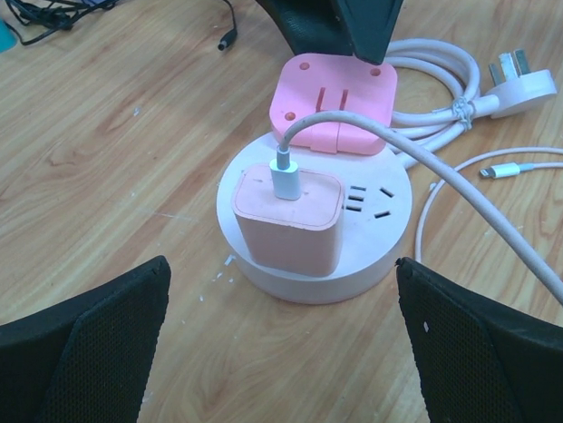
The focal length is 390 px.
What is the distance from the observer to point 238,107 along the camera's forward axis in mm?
288

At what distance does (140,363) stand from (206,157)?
166 mm

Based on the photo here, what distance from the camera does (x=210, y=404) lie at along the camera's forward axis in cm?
17.7

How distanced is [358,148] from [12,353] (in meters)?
0.176

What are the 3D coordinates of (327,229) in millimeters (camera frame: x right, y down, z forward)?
(17, 6, 143)

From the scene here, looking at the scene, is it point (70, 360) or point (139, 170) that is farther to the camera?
point (139, 170)

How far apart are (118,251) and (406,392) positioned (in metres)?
0.171

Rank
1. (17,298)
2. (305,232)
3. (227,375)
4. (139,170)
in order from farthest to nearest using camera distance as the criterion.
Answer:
(139,170)
(17,298)
(227,375)
(305,232)

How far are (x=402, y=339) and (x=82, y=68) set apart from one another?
13.07 inches

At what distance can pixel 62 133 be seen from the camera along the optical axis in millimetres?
292

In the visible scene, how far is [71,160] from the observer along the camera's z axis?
0.907 feet

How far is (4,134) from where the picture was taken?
299 mm

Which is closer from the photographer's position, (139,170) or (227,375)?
(227,375)

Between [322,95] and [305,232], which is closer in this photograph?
[305,232]

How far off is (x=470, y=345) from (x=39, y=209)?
26.3 cm

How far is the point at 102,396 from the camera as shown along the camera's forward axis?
0.312 feet

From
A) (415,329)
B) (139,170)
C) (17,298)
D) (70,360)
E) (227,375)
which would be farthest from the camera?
(139,170)

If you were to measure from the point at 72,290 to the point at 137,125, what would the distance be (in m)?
0.129

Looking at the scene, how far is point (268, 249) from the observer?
16.4 cm

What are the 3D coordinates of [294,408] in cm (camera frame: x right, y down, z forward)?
(0.6, 8.8, 17.3)

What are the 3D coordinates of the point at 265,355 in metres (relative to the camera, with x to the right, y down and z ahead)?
(-0.008, 0.069, 0.187)

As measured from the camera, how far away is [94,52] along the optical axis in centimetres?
35.0

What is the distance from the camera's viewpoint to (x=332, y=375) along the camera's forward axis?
0.178 metres
